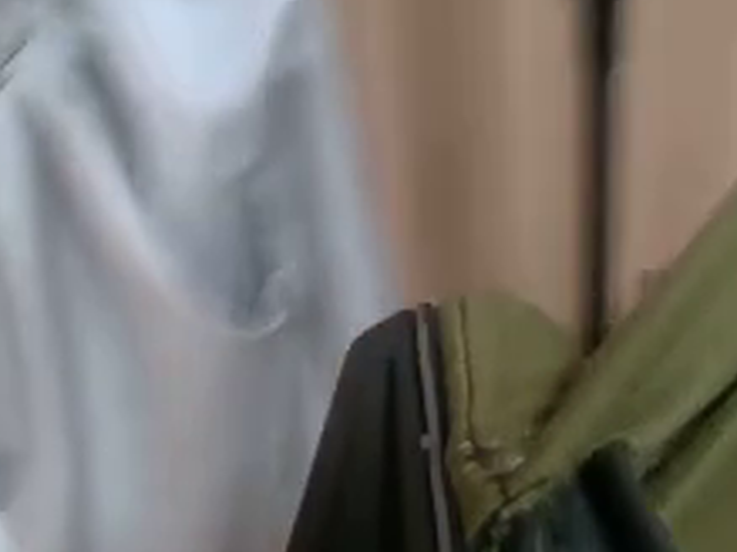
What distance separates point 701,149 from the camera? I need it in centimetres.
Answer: 118.6 centimetres.
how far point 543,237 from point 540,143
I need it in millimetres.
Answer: Around 96 millimetres.
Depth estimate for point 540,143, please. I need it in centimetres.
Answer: 102.2 centimetres, roughly.
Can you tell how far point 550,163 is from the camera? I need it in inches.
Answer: Around 40.8 inches.
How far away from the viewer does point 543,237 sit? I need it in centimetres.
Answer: It's about 106.6 centimetres away.
